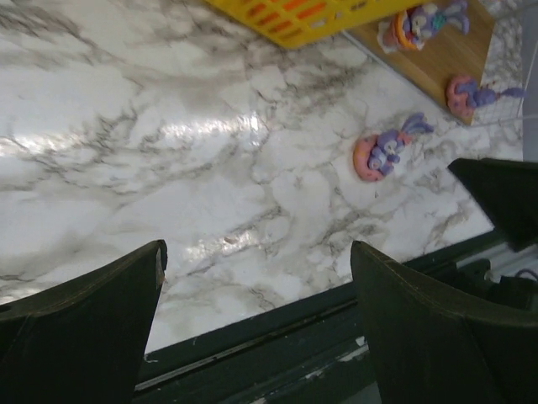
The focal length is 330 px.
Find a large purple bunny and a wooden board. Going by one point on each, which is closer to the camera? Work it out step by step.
Large purple bunny: pixel (391, 143), depth ≈ 39.8 cm
Wooden board: pixel (452, 52), depth ≈ 49.7 cm
Compare the depths: 39.8 < 49.7
Closer: large purple bunny
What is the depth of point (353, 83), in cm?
42.1
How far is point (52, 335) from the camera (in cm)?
7.3
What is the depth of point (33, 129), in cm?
26.2
